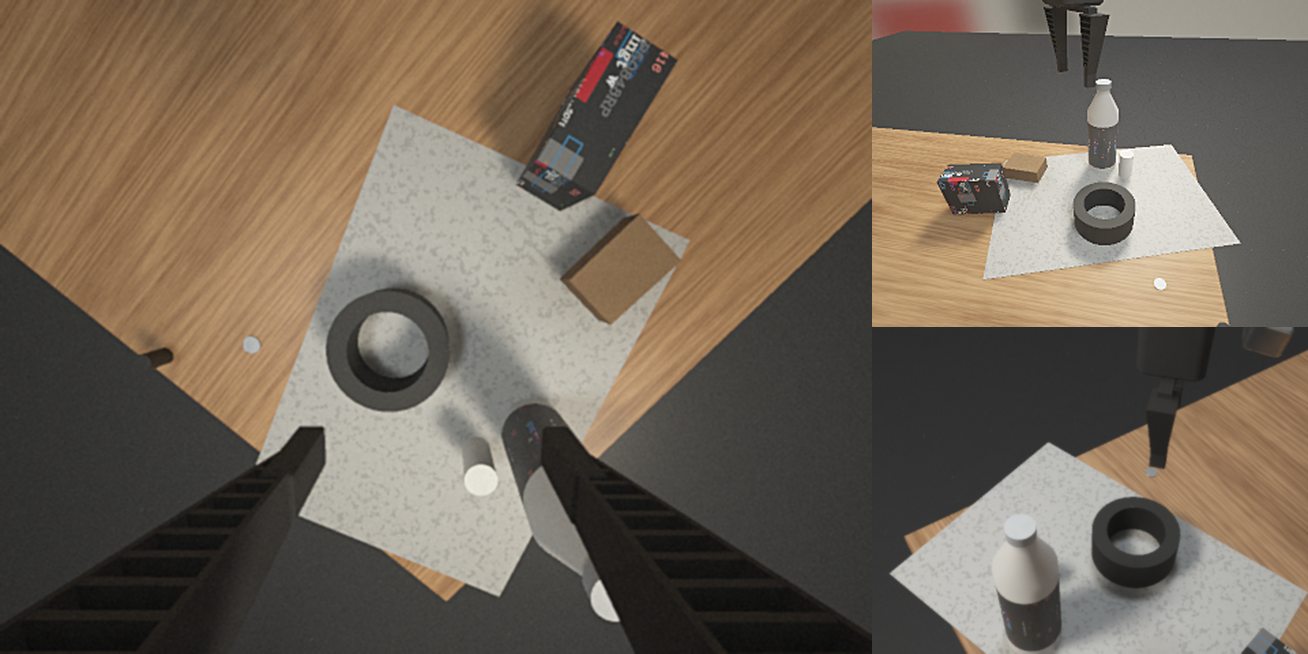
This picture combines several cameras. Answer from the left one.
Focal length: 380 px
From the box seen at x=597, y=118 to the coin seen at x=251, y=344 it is 377 mm.
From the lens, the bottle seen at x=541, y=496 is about 255 mm away.
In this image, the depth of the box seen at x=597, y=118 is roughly 272 mm.
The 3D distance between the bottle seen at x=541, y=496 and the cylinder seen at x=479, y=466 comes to 101 mm.
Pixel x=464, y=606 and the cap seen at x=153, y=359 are 1182 mm apart.
